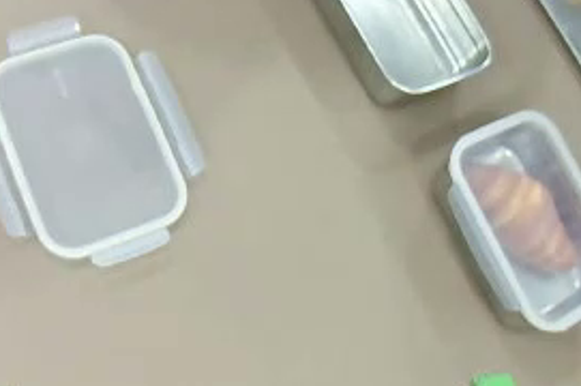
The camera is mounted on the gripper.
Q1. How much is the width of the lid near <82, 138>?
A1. About 12.9 centimetres

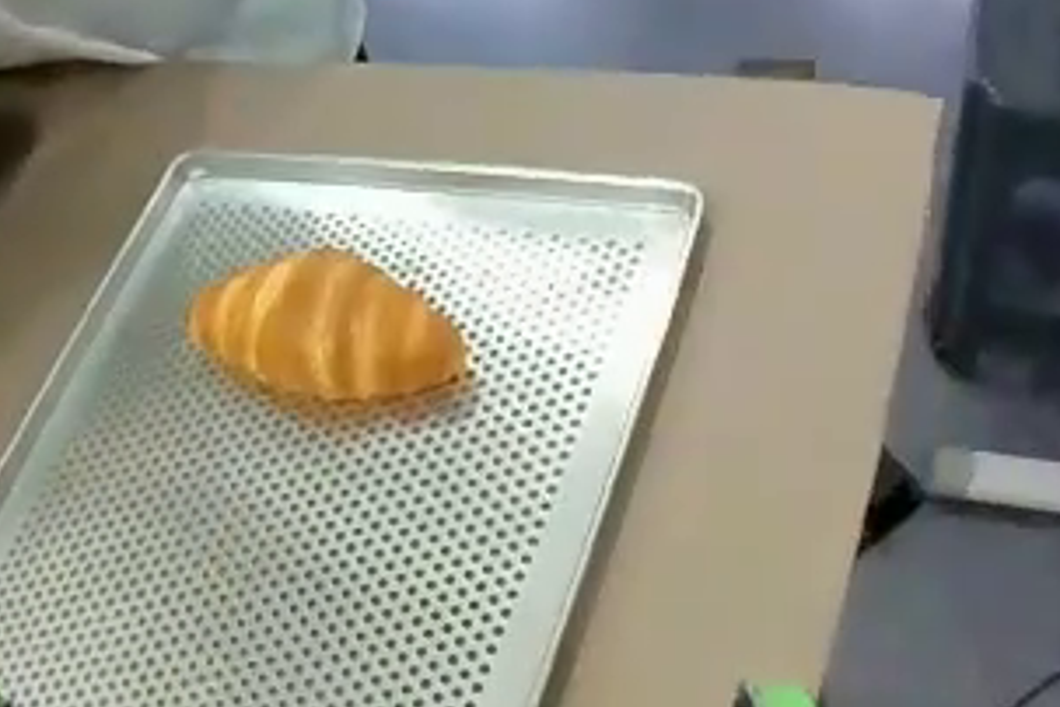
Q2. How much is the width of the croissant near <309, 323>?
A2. About 6.8 centimetres

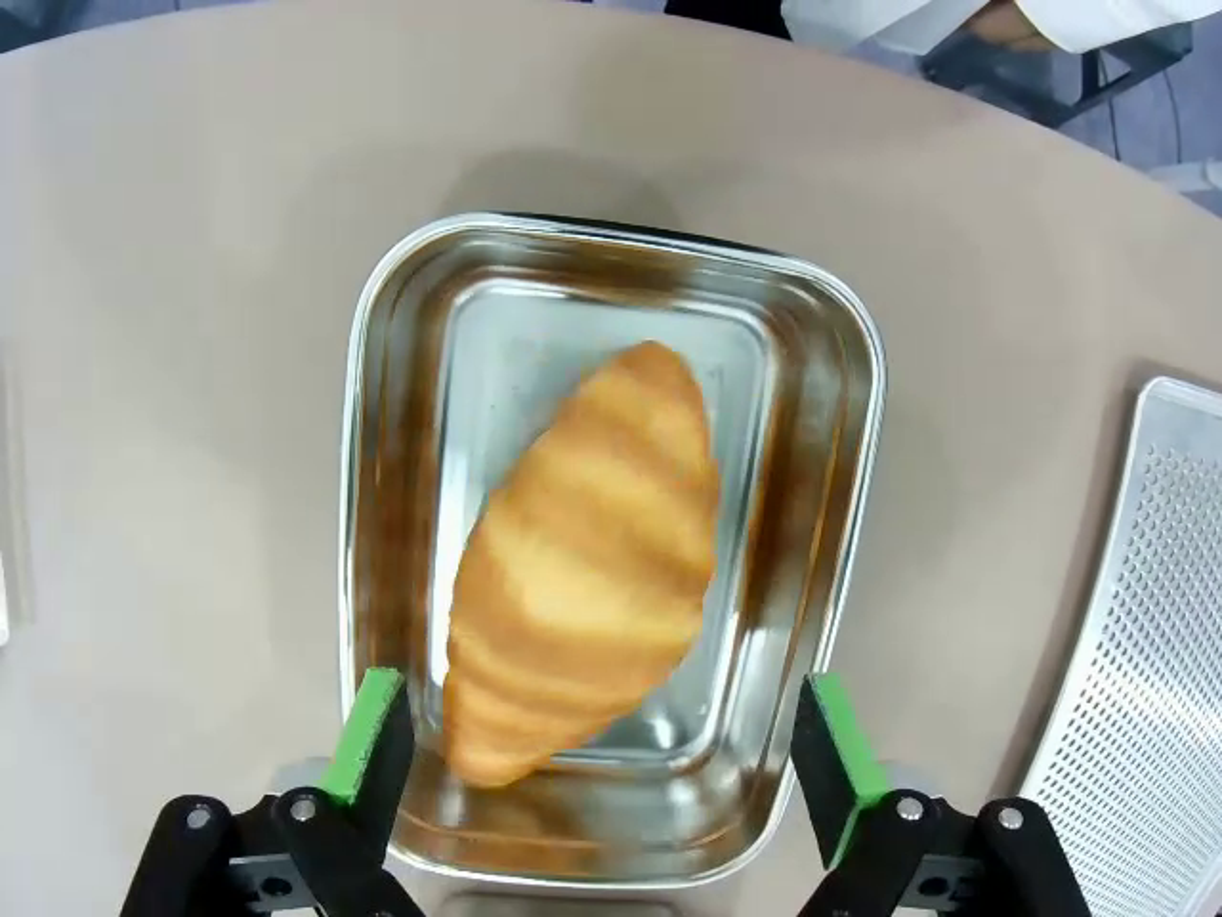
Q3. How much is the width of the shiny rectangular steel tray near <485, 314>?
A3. About 12.8 centimetres

